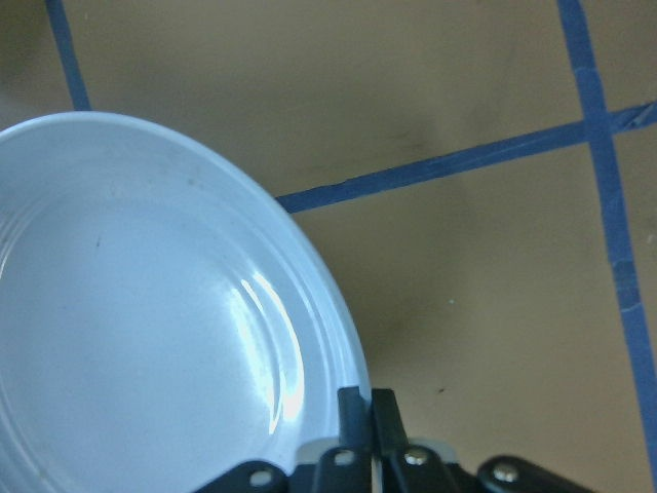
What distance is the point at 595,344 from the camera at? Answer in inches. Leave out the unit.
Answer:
9
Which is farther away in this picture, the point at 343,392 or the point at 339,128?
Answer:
point at 339,128
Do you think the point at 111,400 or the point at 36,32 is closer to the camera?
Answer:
point at 111,400
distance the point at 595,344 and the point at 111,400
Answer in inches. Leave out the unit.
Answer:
9
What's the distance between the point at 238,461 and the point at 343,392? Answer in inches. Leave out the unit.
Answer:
3
